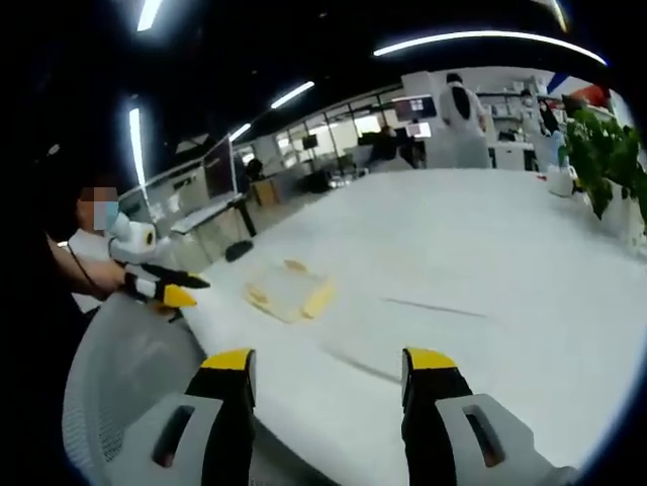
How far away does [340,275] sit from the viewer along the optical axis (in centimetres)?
37.8

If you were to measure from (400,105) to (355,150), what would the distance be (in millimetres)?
1093

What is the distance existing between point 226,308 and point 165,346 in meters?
0.151

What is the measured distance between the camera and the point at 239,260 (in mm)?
582

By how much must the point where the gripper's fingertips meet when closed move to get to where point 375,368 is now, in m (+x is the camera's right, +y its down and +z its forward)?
(0.040, 0.072, 0.074)

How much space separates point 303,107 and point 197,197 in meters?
3.252

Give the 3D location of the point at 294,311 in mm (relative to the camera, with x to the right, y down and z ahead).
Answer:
(-51, 95, 320)

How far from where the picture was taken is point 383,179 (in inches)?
40.37

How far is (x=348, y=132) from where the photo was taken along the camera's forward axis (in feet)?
14.475

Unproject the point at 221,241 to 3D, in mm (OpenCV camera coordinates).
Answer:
(-559, -45, 1037)

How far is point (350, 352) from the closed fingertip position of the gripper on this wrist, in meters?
0.121

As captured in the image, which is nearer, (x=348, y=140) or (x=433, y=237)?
(x=433, y=237)

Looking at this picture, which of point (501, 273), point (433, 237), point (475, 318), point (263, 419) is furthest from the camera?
point (433, 237)

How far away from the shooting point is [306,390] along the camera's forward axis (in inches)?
7.72

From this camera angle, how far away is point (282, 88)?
3629 mm

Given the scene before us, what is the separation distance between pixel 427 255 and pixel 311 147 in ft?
15.775

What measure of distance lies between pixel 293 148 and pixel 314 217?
4647 mm

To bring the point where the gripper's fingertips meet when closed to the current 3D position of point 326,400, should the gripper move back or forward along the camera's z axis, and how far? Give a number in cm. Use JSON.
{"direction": "forward", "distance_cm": 5.3}

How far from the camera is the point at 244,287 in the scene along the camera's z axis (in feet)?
1.423

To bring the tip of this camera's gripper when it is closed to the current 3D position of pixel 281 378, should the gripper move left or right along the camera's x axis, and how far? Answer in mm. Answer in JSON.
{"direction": "left", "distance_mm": 65}

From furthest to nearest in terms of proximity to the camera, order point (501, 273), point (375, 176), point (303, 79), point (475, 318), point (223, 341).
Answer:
point (303, 79), point (375, 176), point (223, 341), point (501, 273), point (475, 318)

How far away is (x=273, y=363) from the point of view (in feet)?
0.782

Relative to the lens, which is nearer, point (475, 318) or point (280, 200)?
point (475, 318)

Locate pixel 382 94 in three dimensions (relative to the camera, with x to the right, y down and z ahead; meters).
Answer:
(1.237, -3.481, 3.770)

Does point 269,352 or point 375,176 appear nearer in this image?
point 269,352

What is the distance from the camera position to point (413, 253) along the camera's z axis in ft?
1.216

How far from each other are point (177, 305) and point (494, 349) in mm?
398
